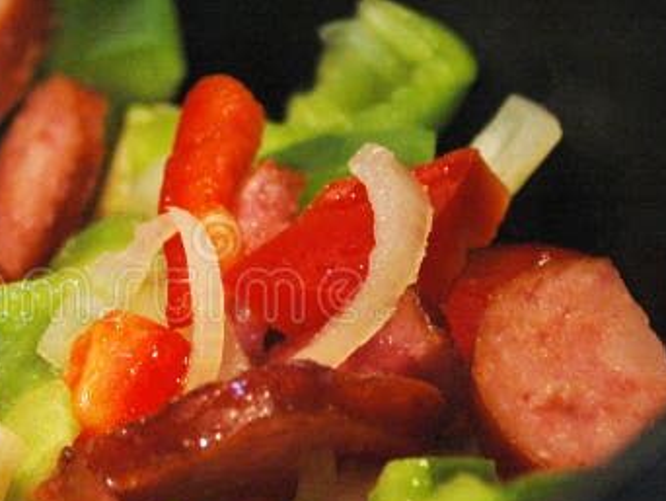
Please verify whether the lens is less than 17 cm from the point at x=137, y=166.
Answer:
no
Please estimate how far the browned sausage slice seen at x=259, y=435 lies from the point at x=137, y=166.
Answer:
10.4 cm
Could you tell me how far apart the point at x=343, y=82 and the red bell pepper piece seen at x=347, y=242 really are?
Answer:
5.9 cm
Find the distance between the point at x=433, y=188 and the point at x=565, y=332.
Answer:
3.2 cm
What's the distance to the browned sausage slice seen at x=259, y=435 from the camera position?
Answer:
32.7 cm
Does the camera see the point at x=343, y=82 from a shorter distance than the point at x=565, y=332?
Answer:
no
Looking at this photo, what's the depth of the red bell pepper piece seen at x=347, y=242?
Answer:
36.3 cm
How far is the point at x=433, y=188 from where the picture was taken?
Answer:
36.5 cm
